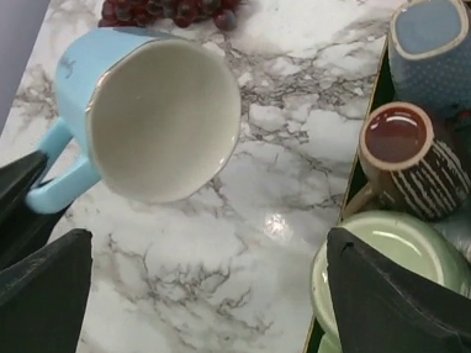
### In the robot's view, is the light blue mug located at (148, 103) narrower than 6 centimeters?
nope

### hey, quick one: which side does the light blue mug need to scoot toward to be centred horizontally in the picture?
right

